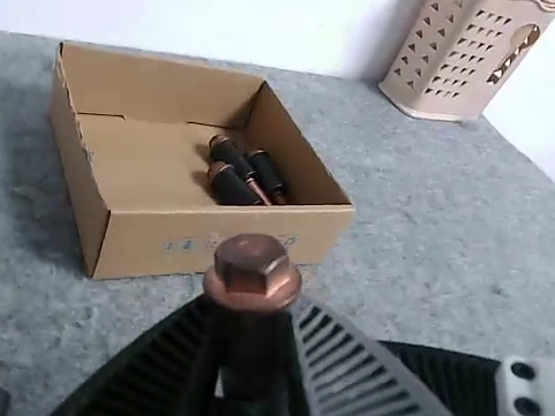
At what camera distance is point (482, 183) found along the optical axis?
54.3 centimetres

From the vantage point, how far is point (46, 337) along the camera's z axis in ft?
0.760

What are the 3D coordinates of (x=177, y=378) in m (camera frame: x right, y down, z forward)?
(-0.018, 0.031, 0.095)

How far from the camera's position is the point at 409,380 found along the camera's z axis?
0.303 ft

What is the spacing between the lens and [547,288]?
439mm

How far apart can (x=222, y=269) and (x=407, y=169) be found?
0.410 m

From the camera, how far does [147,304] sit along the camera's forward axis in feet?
0.872

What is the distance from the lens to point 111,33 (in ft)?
1.464

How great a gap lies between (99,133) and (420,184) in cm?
28.9

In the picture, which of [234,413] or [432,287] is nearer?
[234,413]

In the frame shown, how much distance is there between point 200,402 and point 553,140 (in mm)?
1008

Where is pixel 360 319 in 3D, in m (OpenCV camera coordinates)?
(0.051, 0.069, 0.321)

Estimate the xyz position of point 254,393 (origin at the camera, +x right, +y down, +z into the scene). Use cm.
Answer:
(-0.6, 4.4, 12.3)

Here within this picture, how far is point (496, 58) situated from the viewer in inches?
23.27

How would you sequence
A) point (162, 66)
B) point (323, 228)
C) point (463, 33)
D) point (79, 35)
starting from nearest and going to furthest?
point (323, 228)
point (162, 66)
point (79, 35)
point (463, 33)

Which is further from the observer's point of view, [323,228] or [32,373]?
[323,228]

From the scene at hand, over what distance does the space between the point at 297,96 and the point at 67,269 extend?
322mm

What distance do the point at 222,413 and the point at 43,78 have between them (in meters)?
0.324

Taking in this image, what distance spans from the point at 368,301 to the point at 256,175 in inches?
4.54

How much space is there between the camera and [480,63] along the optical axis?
0.586 meters

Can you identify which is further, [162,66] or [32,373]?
[162,66]

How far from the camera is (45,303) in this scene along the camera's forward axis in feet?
0.800

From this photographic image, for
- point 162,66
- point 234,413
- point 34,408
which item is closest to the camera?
point 234,413
